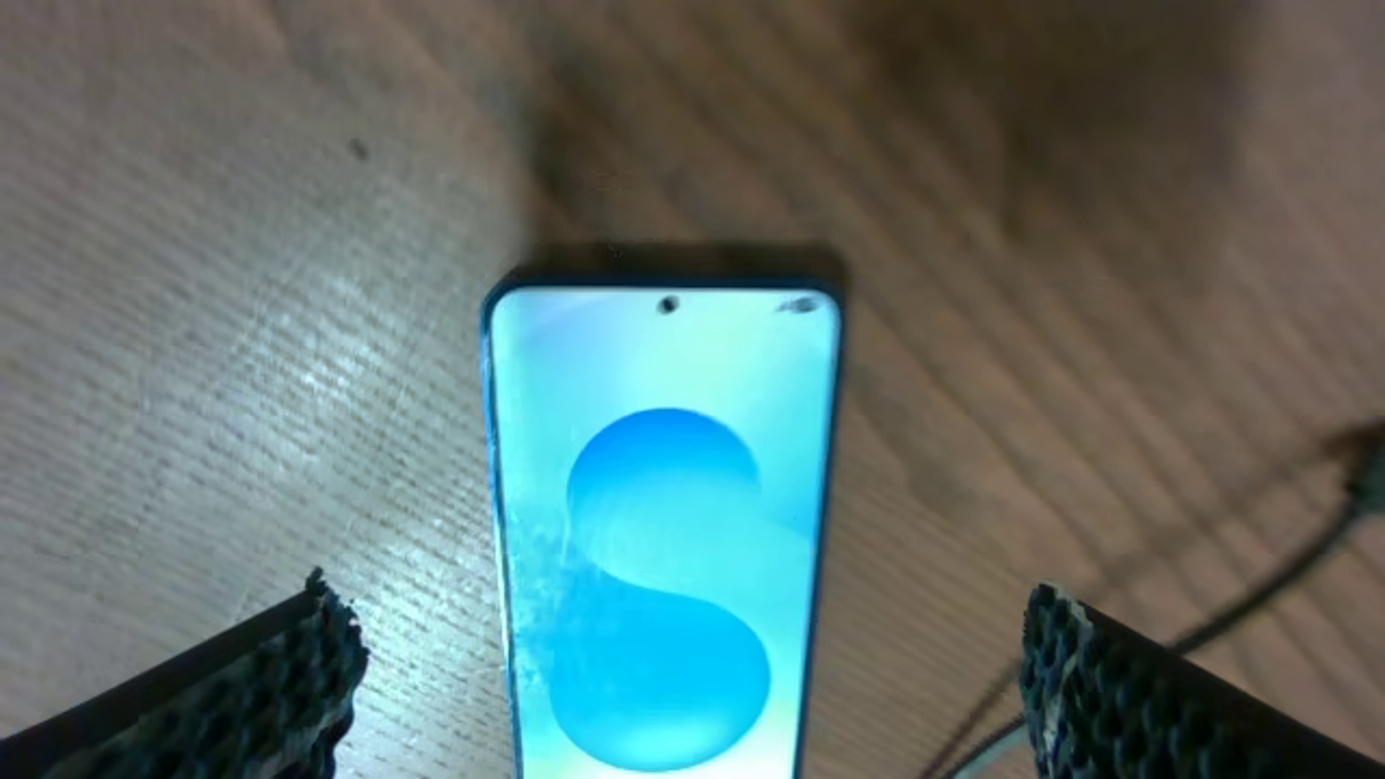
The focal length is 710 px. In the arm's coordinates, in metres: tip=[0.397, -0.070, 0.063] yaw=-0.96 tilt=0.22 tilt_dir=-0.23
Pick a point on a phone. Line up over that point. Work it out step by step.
Phone: pixel (661, 544)
Where the gripper would land: (646, 458)
Error right in the picture ≈ 0.003 m
Error up in the picture ≈ -0.022 m
Picture right, in the arm's axes = (cos(yaw), sin(yaw)) = (cos(-0.96), sin(-0.96)) = (0.574, -0.819)
Picture up, in the arm's axes = (-sin(yaw), cos(yaw)) = (0.819, 0.574)
Move = error right × picture right + error up × picture up = 0.003 × (0.574, -0.819) + (-0.022) × (0.819, 0.574) = (-0.016, -0.015) m
Target = tip + move = (0.397, -0.070) + (-0.016, -0.015) = (0.381, -0.085) m
Distance to move = √((-0.016)² + (-0.015)²) = 0.022 m
Lined up to begin with (within 0.02 m)? 0.022 ≥ 0.02, so no
